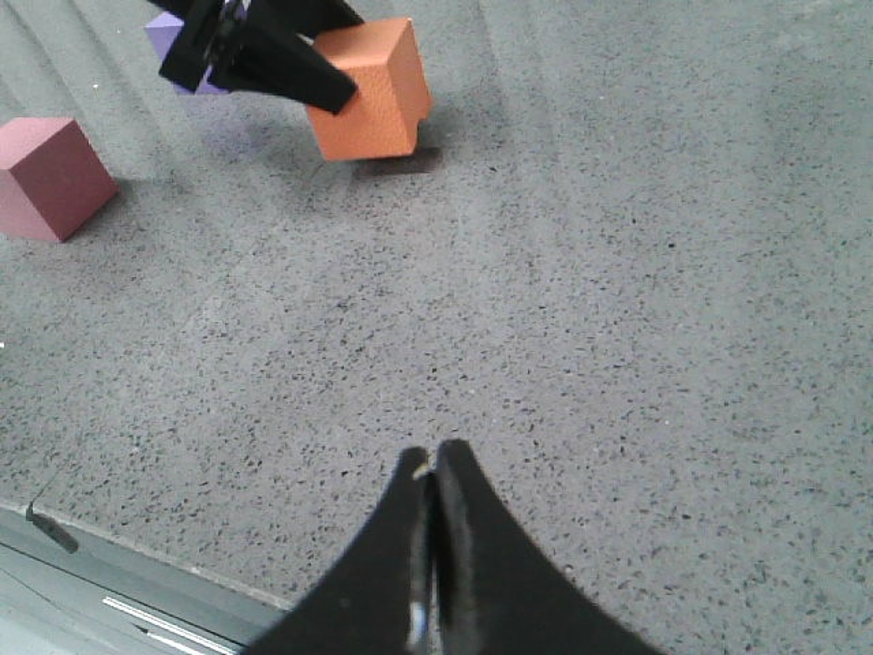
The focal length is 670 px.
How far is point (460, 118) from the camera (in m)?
0.466
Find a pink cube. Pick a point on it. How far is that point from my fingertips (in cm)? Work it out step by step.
Where the fingertips would meet: pixel (449, 496), depth ≈ 11.7 cm
Pink cube: pixel (56, 183), depth ≈ 44.5 cm
Forward = object depth − fingertip depth = 44.5 − 11.7 = 32.8 cm
Right of the fingertips ≈ -24.9 cm
Down from the fingertips ≈ -11.6 cm
Straight-line distance = √(forward² + right² + down²) = √(32.8² + (-24.9)² + (-11.6)²) = 42.8 cm
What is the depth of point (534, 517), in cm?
24.6
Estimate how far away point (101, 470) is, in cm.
30.6
